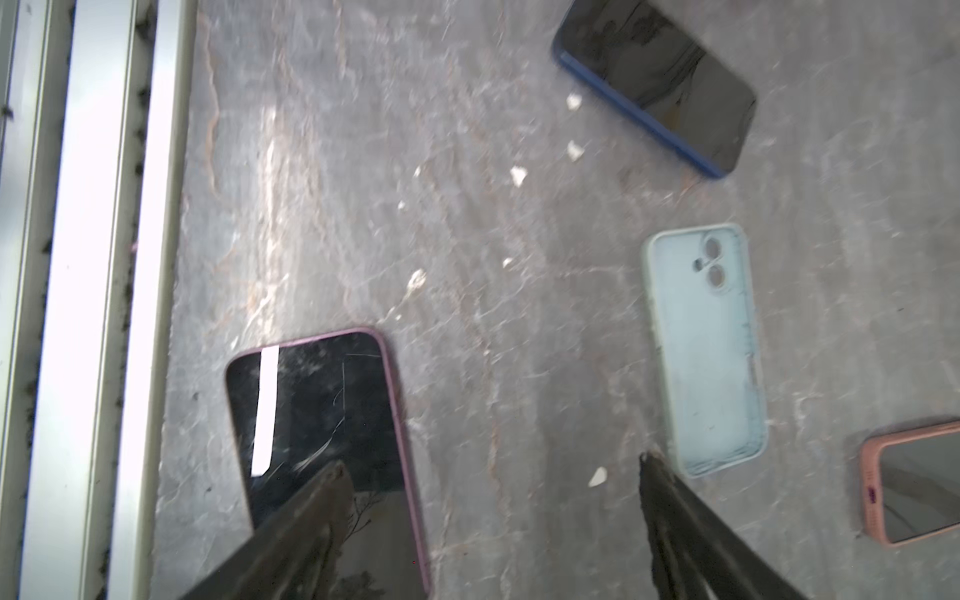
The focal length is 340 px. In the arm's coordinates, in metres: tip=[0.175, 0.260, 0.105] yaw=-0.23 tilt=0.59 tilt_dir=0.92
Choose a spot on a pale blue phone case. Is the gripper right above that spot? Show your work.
Pale blue phone case: pixel (695, 261)
Going straight down, the gripper lands at: (442, 398)
Error right in the picture ≈ 0.171 m
Error up in the picture ≈ 0.077 m
Picture right, in the arm's axes = (cos(yaw), sin(yaw)) = (cos(-0.23), sin(-0.23)) = (0.974, -0.228)
Picture up, in the arm's axes = (-sin(yaw), cos(yaw)) = (0.228, 0.974)
Move = error right × picture right + error up × picture up = 0.171 × (0.974, -0.228) + 0.077 × (0.228, 0.974) = (0.184, 0.036) m
Goal = tip + move = (0.175, 0.260) + (0.184, 0.036) = (0.359, 0.296) m
Length of the move = √(0.184² + 0.036²) = 0.187 m
Lined up (within 0.02 m)? 0.187 ≥ 0.02, so no
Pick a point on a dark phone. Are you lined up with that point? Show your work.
Dark phone: pixel (621, 46)
Going straight down, the gripper lands at: (442, 398)
Error right in the picture ≈ 0.110 m
Error up in the picture ≈ 0.202 m
Picture right, in the arm's axes = (cos(yaw), sin(yaw)) = (cos(-0.23), sin(-0.23)) = (0.974, -0.228)
Picture up, in the arm's axes = (-sin(yaw), cos(yaw)) = (0.228, 0.974)
Move = error right × picture right + error up × picture up = 0.110 × (0.974, -0.228) + 0.202 × (0.228, 0.974) = (0.153, 0.172) m
Goal = tip + move = (0.175, 0.260) + (0.153, 0.172) = (0.328, 0.432) m
Length of the move = √(0.153² + 0.172²) = 0.230 m
Lined up (within 0.02 m)? 0.230 ≥ 0.02, so no
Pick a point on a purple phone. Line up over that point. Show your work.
Purple phone: pixel (315, 409)
Going straight down, the gripper lands at: (442, 398)
Error right in the picture ≈ -0.063 m
Error up in the picture ≈ 0.001 m
Picture right, in the arm's axes = (cos(yaw), sin(yaw)) = (cos(-0.23), sin(-0.23)) = (0.974, -0.228)
Picture up, in the arm's axes = (-sin(yaw), cos(yaw)) = (0.228, 0.974)
Move = error right × picture right + error up × picture up = -0.063 × (0.974, -0.228) + 0.001 × (0.228, 0.974) = (-0.061, 0.015) m
Goal = tip + move = (0.175, 0.260) + (-0.061, 0.015) = (0.114, 0.275) m
Length of the move = √((-0.061)² + 0.015²) = 0.063 m
Lined up to begin with (within 0.02 m)? 0.063 ≥ 0.02, so no
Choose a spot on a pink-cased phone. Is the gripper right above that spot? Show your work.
Pink-cased phone: pixel (871, 488)
Going straight down, the gripper lands at: (442, 398)
Error right in the picture ≈ 0.327 m
Error up in the picture ≈ -0.084 m
Picture right, in the arm's axes = (cos(yaw), sin(yaw)) = (cos(-0.23), sin(-0.23)) = (0.974, -0.228)
Picture up, in the arm's axes = (-sin(yaw), cos(yaw)) = (0.228, 0.974)
Move = error right × picture right + error up × picture up = 0.327 × (0.974, -0.228) + (-0.084) × (0.228, 0.974) = (0.299, -0.156) m
Goal = tip + move = (0.175, 0.260) + (0.299, -0.156) = (0.474, 0.104) m
Length of the move = √(0.299² + (-0.156)²) = 0.337 m
Lined up (within 0.02 m)? 0.337 ≥ 0.02, so no
